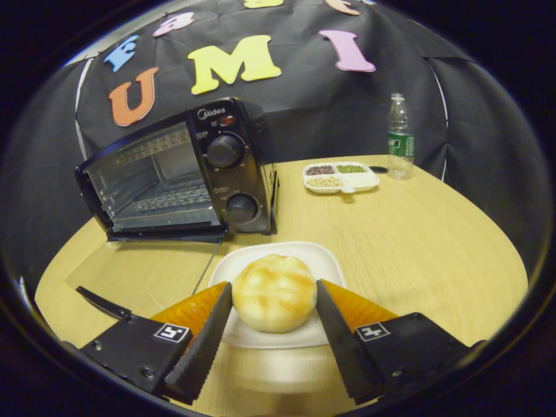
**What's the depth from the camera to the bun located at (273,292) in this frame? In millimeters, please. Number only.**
116

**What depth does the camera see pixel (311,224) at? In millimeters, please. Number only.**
266

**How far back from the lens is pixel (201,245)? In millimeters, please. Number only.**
261

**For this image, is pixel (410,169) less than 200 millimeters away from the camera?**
No

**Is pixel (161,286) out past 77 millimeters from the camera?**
Yes

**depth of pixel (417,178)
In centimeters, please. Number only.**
33.6

